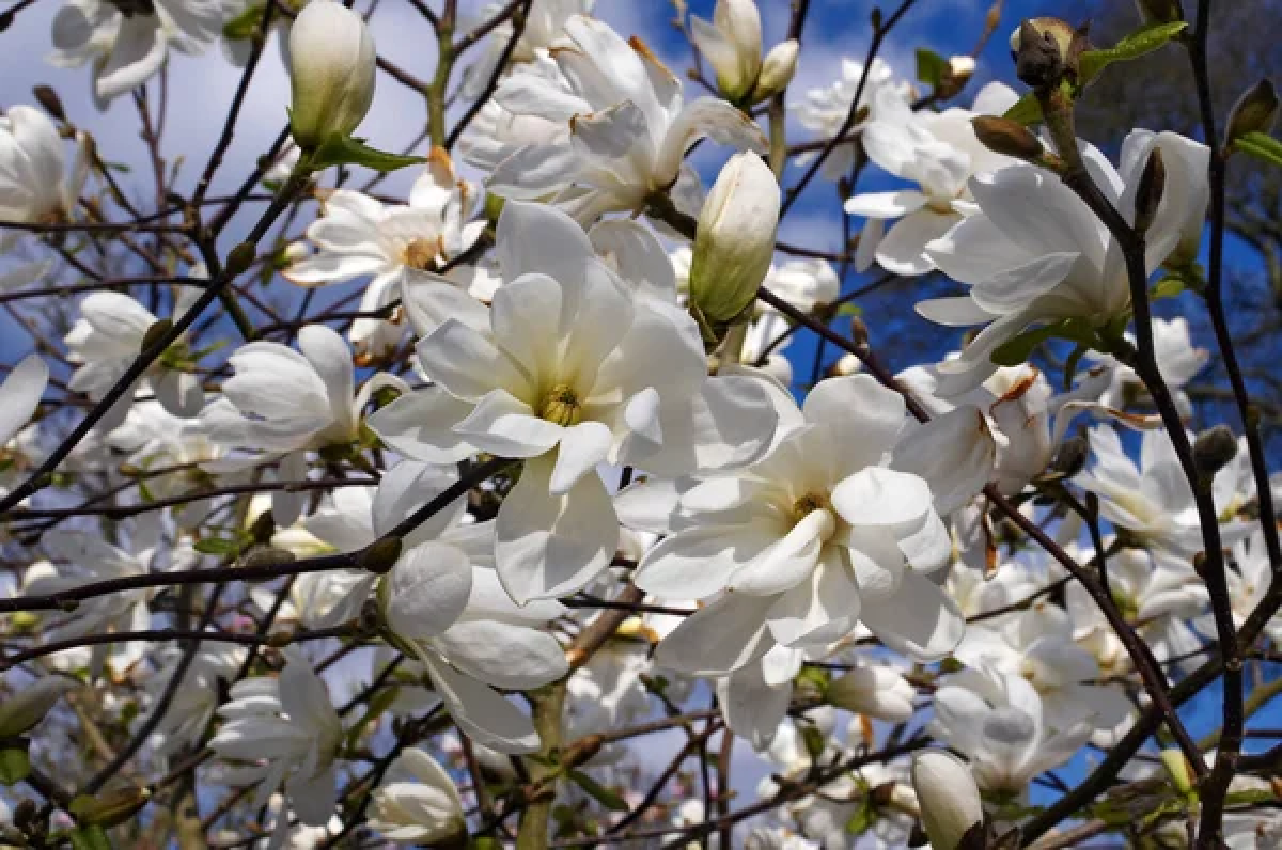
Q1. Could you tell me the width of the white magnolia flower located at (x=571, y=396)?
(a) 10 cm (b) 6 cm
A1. (a)

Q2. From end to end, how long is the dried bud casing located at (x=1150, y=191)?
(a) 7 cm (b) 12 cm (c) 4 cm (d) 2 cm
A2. (d)

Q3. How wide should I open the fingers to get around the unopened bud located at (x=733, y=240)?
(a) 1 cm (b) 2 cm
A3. (b)

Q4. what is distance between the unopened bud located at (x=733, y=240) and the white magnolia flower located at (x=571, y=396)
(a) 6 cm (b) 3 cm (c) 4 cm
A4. (a)

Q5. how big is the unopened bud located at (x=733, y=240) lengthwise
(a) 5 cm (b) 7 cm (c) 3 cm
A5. (a)

